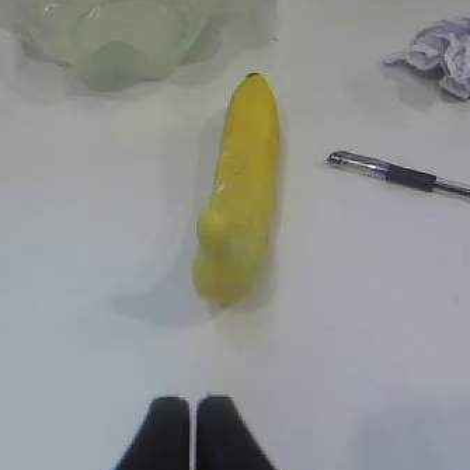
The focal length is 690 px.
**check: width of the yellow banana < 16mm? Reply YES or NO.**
NO.

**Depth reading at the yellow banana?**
About 330mm.

